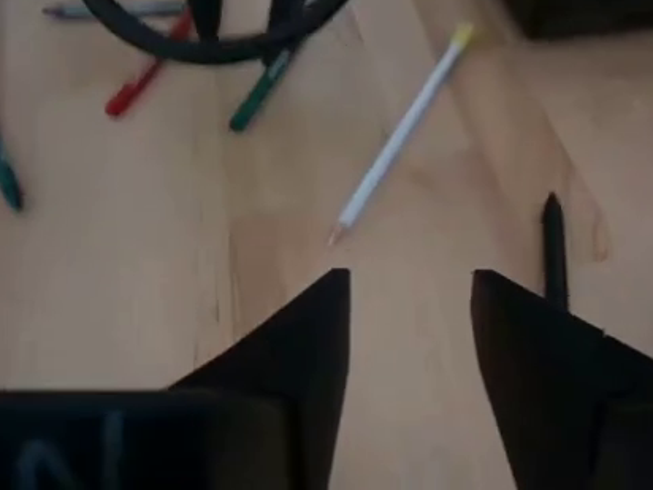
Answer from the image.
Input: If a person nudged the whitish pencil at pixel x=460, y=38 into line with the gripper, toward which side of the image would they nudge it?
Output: left
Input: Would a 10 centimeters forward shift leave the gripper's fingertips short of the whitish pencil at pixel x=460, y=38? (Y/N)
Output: Y
